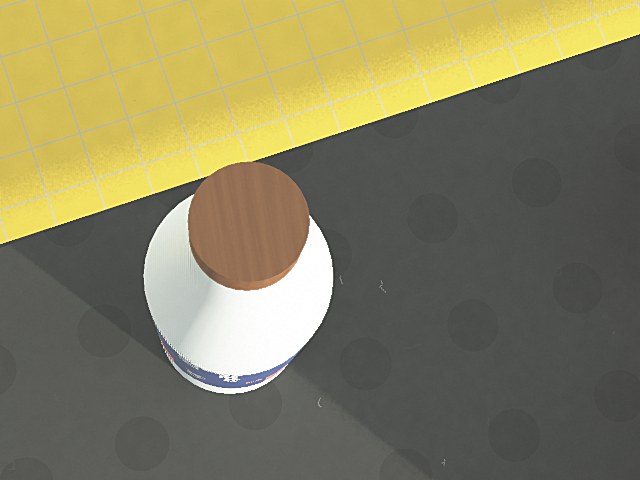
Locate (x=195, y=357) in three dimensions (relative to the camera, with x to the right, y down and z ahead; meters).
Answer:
(-0.039, 0.037, 0.394)

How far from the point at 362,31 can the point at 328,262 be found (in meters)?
1.141

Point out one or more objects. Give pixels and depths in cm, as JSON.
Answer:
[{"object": "bottle", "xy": [238, 278], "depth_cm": 30.8}]

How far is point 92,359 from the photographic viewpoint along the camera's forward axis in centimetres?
52.9

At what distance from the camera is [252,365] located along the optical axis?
0.394 metres

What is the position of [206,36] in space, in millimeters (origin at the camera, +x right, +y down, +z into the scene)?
(-134, -240, 1493)

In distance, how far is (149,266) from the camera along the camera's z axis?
395mm

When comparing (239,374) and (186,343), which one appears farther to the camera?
(239,374)

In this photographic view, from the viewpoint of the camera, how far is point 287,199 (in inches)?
12.30

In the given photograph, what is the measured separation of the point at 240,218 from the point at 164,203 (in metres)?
0.238

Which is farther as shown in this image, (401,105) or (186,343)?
(401,105)

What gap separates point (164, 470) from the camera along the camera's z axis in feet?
1.720

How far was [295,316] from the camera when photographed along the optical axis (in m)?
0.380

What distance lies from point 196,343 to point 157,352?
15.0cm

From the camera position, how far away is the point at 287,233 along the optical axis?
1.020 feet

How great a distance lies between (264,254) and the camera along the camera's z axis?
1.015 ft

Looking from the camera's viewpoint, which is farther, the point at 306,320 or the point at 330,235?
the point at 330,235

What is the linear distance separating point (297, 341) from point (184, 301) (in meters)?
0.042
